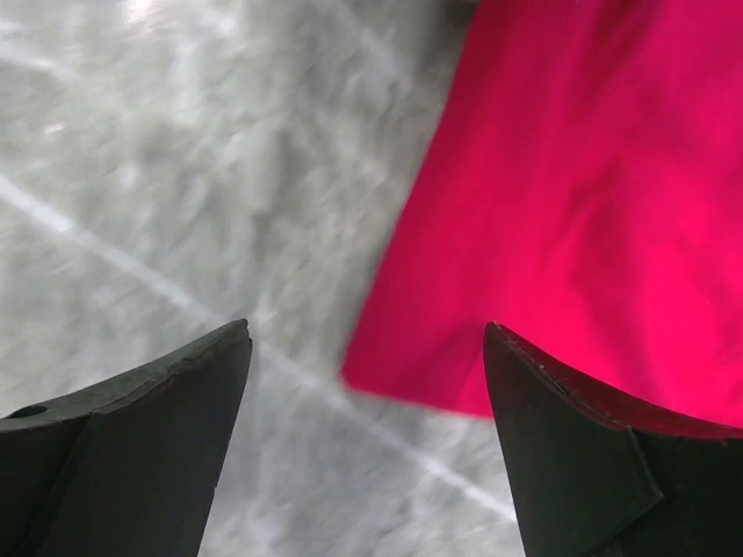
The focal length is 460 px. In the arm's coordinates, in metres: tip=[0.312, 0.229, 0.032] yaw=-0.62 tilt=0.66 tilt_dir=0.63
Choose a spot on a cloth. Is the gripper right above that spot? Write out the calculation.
Cloth: at (571, 217)
Going straight down, the gripper lands at: (353, 312)
Offset right in the picture ≈ 0.078 m
Offset up in the picture ≈ 0.034 m
Picture right, in the arm's axes = (cos(yaw), sin(yaw)) = (cos(-0.62), sin(-0.62)) = (0.814, -0.581)
Picture up, in the arm's axes = (-sin(yaw), cos(yaw)) = (0.581, 0.814)
Move = offset right · picture right + offset up · picture up = 0.078 · (0.814, -0.581) + 0.034 · (0.581, 0.814) = (0.083, -0.018) m
Target = tip + move = (0.312, 0.229) + (0.083, -0.018) = (0.395, 0.211) m
Length of the move = √(0.083² + (-0.018)²) = 0.085 m
Lined up (within 0.02 m)? 0.085 ≥ 0.02, so no
